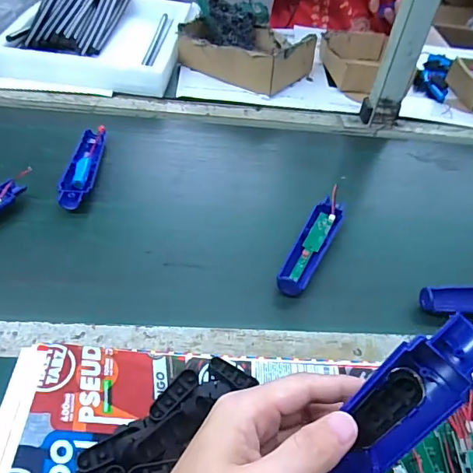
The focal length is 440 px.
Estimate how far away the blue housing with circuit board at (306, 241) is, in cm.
53.3
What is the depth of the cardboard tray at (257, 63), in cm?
84.8
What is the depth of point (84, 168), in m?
0.579
